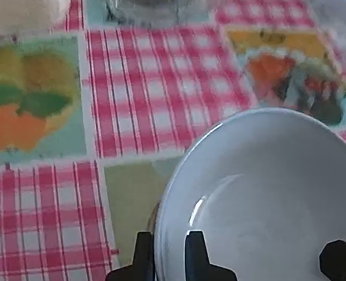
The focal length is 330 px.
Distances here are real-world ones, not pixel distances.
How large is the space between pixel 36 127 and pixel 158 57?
111 millimetres

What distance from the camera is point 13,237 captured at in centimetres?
18.0

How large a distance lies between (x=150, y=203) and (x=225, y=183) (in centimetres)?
7.2

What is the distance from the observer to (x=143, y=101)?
0.784ft

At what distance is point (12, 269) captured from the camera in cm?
17.1

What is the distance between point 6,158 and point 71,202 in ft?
0.183

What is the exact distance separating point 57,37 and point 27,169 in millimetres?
120

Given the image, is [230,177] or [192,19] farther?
[192,19]

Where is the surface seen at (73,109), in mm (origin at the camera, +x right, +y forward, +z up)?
(-71, 226, 22)

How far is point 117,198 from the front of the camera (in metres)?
0.204

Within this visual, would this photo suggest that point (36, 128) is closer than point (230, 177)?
No

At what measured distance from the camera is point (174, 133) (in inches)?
9.11

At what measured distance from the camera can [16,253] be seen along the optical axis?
0.577ft

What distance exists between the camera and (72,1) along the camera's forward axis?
0.933ft

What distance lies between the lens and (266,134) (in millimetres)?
146

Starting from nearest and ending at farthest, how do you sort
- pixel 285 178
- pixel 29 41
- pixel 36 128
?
pixel 285 178, pixel 36 128, pixel 29 41

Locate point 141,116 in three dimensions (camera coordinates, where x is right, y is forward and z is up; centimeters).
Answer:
(-2.2, 23.3, 1.7)
